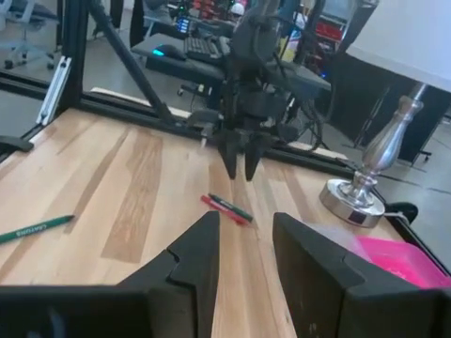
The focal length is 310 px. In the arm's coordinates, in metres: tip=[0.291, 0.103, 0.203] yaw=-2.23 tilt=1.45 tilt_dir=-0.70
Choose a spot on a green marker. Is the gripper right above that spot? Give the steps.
Green marker: at (55, 222)
Where the gripper would land: below the picture
Gap right in the picture: about -0.151 m
Gap up in the picture: about 0.213 m
Picture right, in the arm's axes = (cos(yaw), sin(yaw)) = (cos(-2.23), sin(-2.23)) = (-0.612, -0.790)
Picture up, in the arm's axes = (-sin(yaw), cos(yaw)) = (0.790, -0.612)
Move = gap right * picture right + gap up * picture up = -0.151 * (-0.612, -0.790) + 0.213 * (0.790, -0.612) = (0.261, -0.011) m
Goal = tip + move = (0.291, 0.103) + (0.261, -0.011) = (0.552, 0.092) m
Length of the move = sqrt(0.261^2 + (-0.011)^2) = 0.261 m
Lined up (within 0.02 m)? 0.261 >= 0.02, so no
